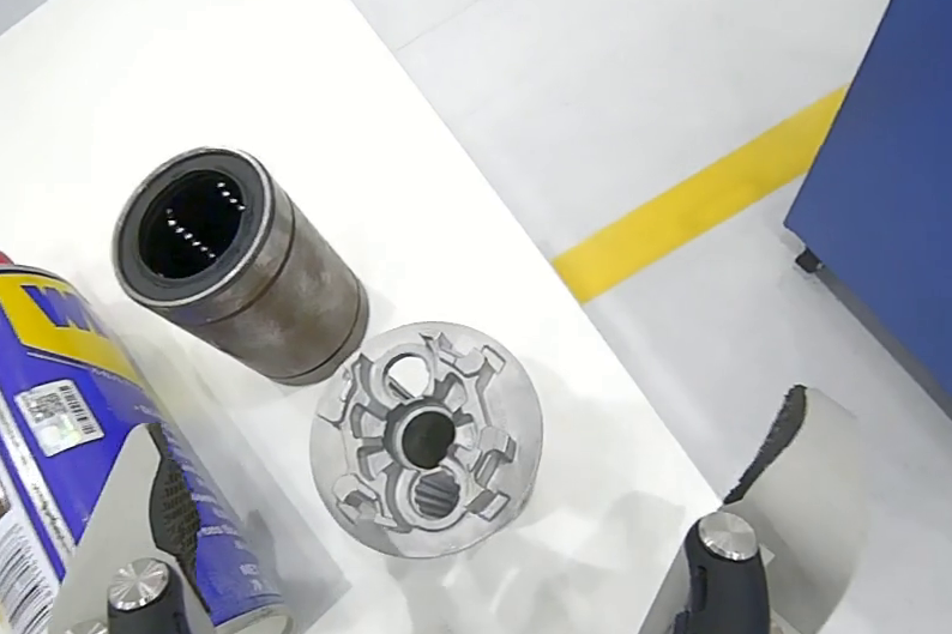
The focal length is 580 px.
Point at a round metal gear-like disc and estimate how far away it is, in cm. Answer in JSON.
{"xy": [425, 432], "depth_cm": 14.8}
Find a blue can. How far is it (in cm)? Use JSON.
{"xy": [25, 392], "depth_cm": 16.4}
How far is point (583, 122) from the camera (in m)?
1.084
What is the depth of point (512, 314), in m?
0.207
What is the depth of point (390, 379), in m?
0.146
